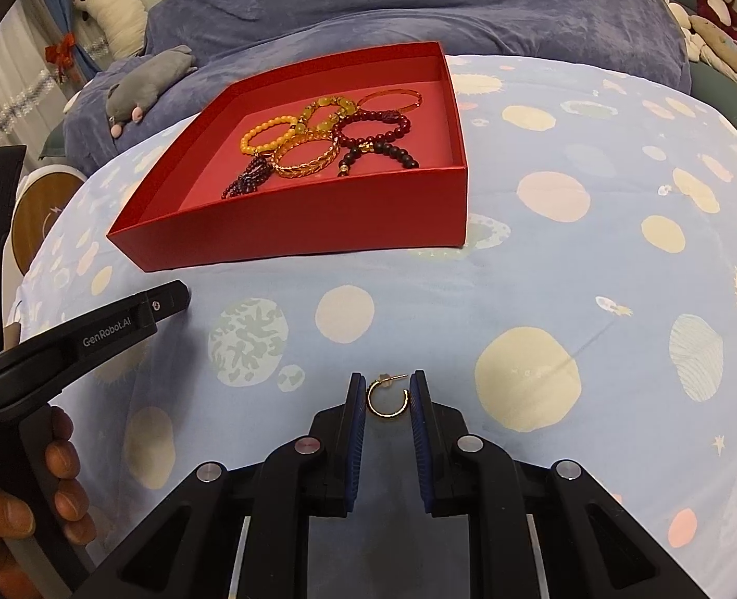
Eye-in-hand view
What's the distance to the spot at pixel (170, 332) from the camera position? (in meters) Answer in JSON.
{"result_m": 0.176}
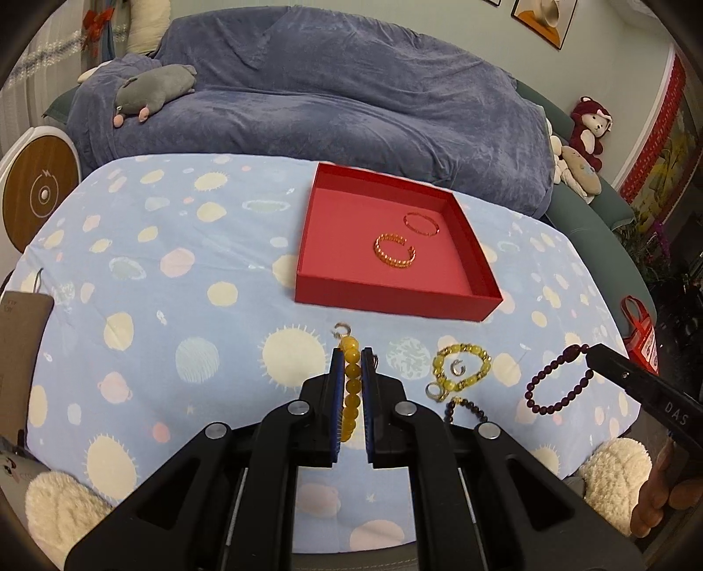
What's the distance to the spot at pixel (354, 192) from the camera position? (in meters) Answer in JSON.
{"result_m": 0.440}
